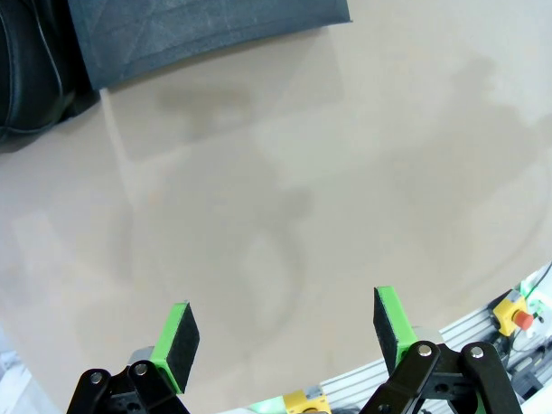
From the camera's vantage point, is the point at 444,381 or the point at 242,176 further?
the point at 242,176

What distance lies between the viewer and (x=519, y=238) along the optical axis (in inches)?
15.86

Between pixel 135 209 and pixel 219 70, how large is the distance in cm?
15.4

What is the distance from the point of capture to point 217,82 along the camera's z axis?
0.287m

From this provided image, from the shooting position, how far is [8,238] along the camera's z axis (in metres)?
0.276

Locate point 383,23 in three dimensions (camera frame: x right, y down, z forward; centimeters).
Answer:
(11.4, -19.7, 30.0)

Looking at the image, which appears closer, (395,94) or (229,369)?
(395,94)

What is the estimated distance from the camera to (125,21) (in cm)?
19.8

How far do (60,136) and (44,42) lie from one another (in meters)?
0.142

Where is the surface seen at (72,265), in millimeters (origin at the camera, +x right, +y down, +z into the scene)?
(-215, 61, 297)

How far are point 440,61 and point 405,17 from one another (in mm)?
66

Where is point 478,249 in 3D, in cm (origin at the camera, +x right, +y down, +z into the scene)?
(27.7, 5.7, 38.8)

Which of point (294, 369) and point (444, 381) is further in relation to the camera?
point (294, 369)

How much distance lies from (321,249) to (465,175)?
0.205 metres

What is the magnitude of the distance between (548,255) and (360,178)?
42.3 cm

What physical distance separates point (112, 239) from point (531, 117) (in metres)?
0.564

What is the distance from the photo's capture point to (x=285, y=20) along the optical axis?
0.226 metres

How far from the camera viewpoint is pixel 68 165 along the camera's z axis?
0.906 feet

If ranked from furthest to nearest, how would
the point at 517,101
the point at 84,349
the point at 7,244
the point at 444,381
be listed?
the point at 517,101
the point at 84,349
the point at 7,244
the point at 444,381

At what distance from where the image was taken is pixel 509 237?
0.397m

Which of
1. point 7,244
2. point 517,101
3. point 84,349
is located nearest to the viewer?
point 7,244

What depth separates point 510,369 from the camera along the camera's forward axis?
67.4 cm

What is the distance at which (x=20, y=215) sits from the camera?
27.4 cm
